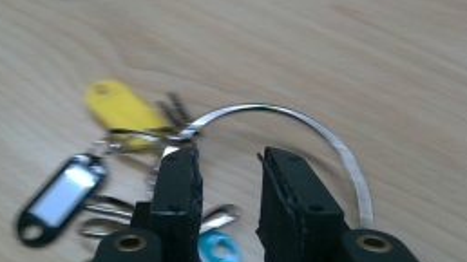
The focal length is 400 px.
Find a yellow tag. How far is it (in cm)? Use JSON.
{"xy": [122, 105], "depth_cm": 19.2}
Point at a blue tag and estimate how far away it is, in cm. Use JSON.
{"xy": [218, 255], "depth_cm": 15.3}
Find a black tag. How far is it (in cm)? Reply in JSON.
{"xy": [62, 197], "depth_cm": 17.1}
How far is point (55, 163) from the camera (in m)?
0.183
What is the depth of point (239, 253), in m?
0.155
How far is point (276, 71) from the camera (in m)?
0.207
